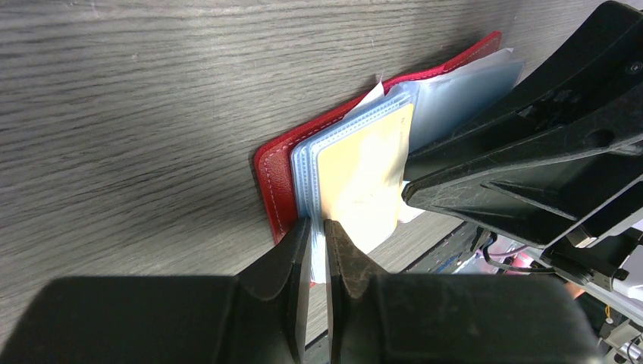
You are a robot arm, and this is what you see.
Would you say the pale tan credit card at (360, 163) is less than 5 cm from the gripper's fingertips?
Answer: yep
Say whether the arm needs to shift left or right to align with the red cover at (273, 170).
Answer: left
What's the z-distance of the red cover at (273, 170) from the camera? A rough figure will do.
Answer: 12 cm
